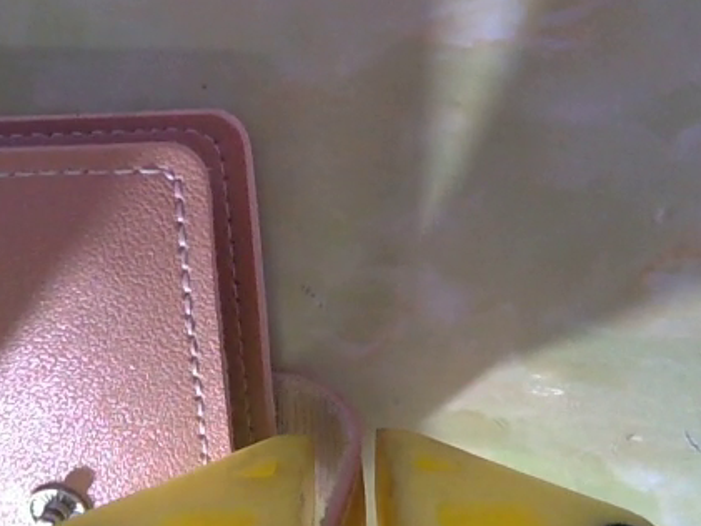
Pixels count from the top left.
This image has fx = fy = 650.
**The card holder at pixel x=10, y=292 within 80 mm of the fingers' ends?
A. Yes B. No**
A. Yes

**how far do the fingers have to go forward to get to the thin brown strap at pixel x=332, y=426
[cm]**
0.7 cm

